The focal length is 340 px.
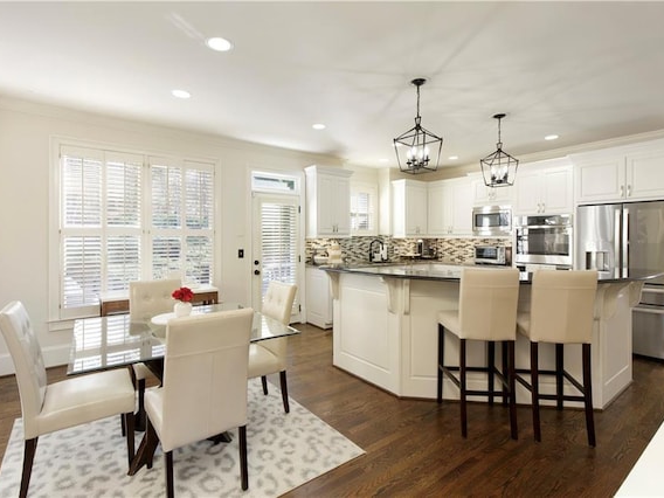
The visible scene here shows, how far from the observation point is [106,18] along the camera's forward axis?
2092 mm

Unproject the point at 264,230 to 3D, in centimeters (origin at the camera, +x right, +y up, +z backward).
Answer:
(-102, 27, -514)

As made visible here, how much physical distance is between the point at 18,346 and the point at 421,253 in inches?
247

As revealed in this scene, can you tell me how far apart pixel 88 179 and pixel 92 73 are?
1.42 meters

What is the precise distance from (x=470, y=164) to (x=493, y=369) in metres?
4.59

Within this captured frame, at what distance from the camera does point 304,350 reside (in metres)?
4.28

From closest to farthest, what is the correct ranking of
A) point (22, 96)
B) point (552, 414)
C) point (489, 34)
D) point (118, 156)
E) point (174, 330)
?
point (174, 330) → point (489, 34) → point (552, 414) → point (22, 96) → point (118, 156)

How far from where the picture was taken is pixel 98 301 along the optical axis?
12.5ft

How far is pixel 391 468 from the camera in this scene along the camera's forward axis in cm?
209

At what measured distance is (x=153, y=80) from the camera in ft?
9.61

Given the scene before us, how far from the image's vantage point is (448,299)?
2925 mm

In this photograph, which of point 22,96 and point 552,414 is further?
point 22,96

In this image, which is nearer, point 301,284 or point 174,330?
point 174,330

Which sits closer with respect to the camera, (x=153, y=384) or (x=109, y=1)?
(x=109, y=1)

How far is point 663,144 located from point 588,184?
0.78 meters

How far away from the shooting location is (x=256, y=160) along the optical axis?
198 inches

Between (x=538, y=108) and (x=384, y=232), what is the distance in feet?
11.3

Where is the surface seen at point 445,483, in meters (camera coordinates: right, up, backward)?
(0.65, -1.33, -1.97)

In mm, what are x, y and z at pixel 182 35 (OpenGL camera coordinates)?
(-1019, 1456, -2294)

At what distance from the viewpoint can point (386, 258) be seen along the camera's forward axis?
6.67 metres

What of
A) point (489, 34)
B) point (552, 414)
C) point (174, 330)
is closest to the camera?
point (174, 330)

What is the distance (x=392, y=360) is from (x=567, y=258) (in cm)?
327

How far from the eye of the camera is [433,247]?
275 inches
